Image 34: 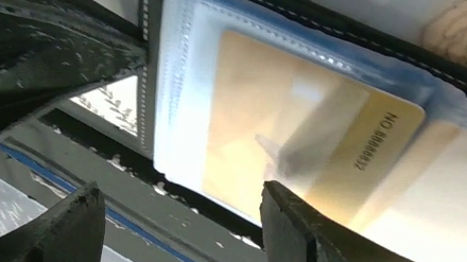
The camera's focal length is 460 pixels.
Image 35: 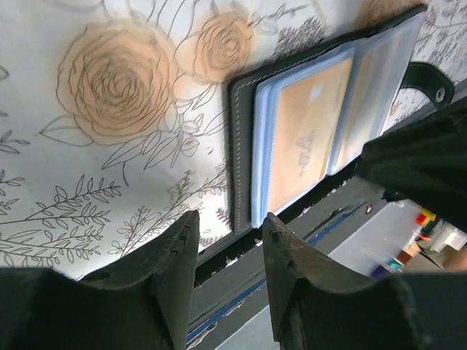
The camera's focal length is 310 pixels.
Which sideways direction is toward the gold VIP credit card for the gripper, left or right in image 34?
right
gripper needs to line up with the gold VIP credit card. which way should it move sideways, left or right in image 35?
right
